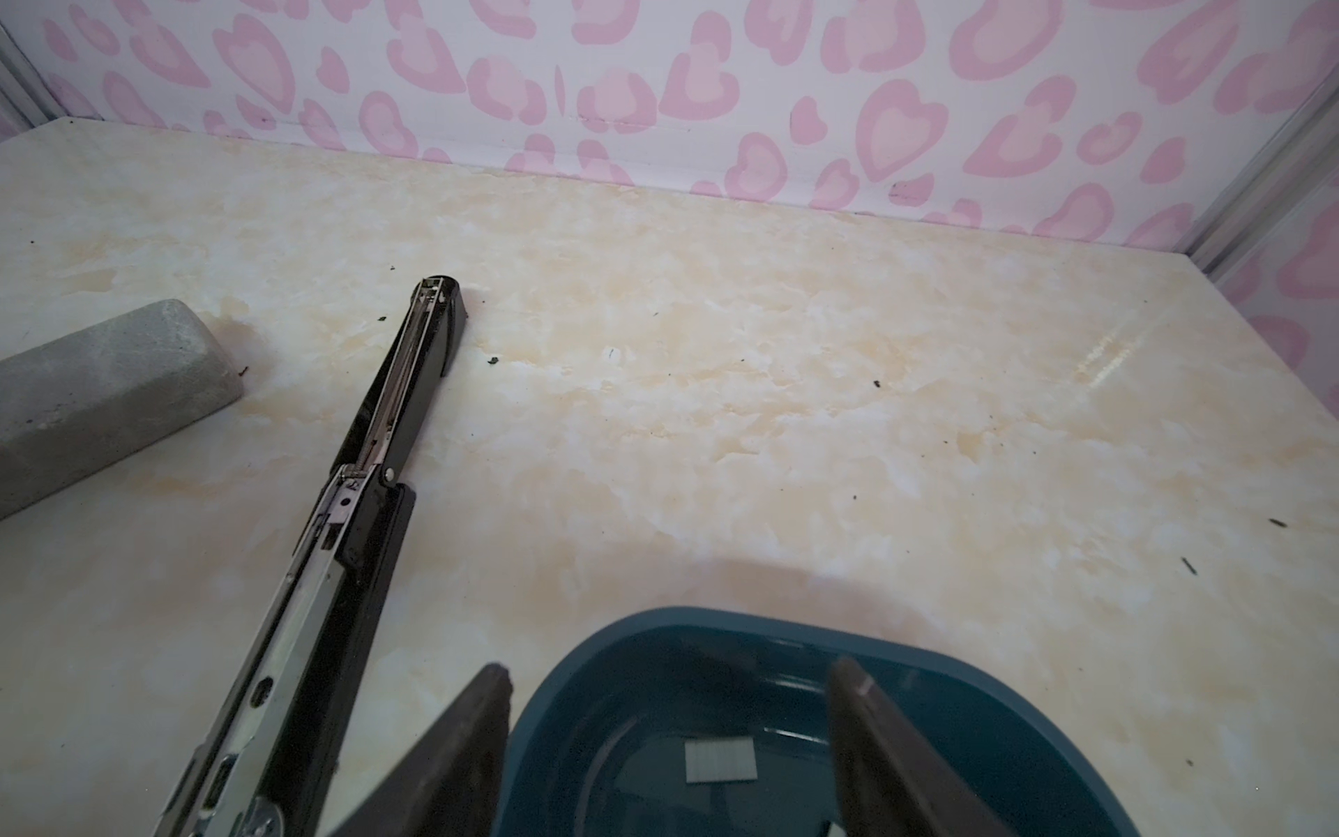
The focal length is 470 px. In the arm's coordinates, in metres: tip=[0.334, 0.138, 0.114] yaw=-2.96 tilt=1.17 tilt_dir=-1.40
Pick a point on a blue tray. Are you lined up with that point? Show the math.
Blue tray: at (685, 672)
Going straight down, the gripper lands at: (656, 759)
Gap right in the picture ≈ 0.010 m
Gap up in the picture ≈ 0.021 m
Picture right, in the arm's axes = (cos(yaw), sin(yaw)) = (cos(-2.96), sin(-2.96)) = (-0.984, -0.181)
Picture up, in the arm's axes = (-sin(yaw), cos(yaw)) = (0.181, -0.984)
Move = gap right × picture right + gap up × picture up = 0.010 × (-0.984, -0.181) + 0.021 × (0.181, -0.984) = (-0.006, -0.022) m
Goal = tip + move = (0.334, 0.138) + (-0.006, -0.022) = (0.328, 0.116) m
Distance to move = √((-0.006)² + (-0.022)²) = 0.023 m
Lined up (within 0.02 m)? 0.023 ≥ 0.02, so no
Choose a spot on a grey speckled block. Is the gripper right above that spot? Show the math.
Grey speckled block: at (123, 381)
Going straight down, the gripper lands at: (656, 759)
Gap right in the picture ≈ -0.267 m
Gap up in the picture ≈ 0.146 m
Picture right, in the arm's axes = (cos(yaw), sin(yaw)) = (cos(-2.96), sin(-2.96)) = (-0.984, -0.181)
Picture up, in the arm's axes = (-sin(yaw), cos(yaw)) = (0.181, -0.984)
Move = gap right × picture right + gap up × picture up = -0.267 × (-0.984, -0.181) + 0.146 × (0.181, -0.984) = (0.289, -0.095) m
Goal = tip + move = (0.334, 0.138) + (0.289, -0.095) = (0.623, 0.043) m
Distance to move = √(0.289² + (-0.095)²) = 0.304 m
Lined up (within 0.02 m)? 0.304 ≥ 0.02, so no
